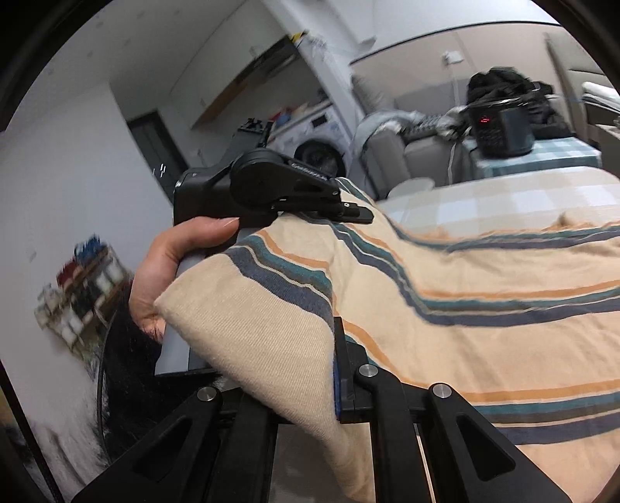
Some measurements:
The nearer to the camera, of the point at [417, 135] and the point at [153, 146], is the point at [417, 135].
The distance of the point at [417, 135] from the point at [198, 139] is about 9 ft.
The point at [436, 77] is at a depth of 5 ft.
